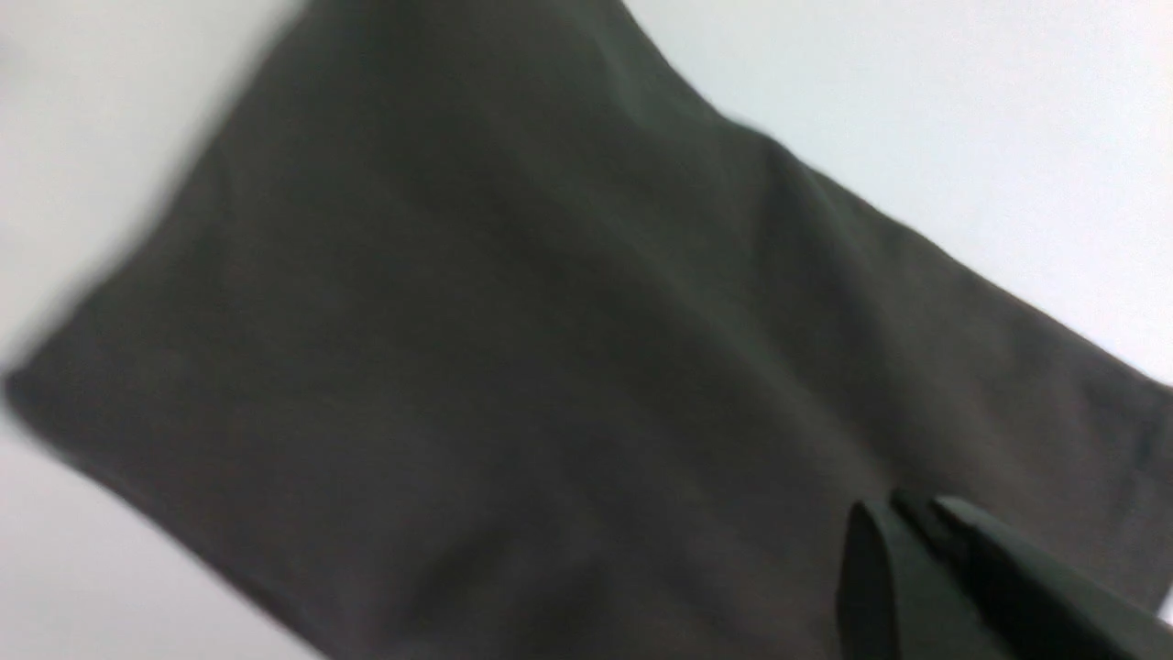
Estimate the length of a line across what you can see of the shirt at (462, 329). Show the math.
Actual size ≈ 36.0 cm
Opposite edges: (54, 329), (1068, 329)
Apparent size = 1068 - 54 = 1014 px
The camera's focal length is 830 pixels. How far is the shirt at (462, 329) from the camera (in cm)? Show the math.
Depth = focal length * actual size / apparent size = 830 * 36.0 / 1014 = 29.5 cm
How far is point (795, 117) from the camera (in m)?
0.320
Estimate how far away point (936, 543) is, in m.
0.096
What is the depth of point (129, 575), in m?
0.272
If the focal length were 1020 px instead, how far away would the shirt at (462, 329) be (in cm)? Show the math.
Depth = focal length * actual size / apparent size = 1020 * 36.0 / 1014 = 36.2 cm
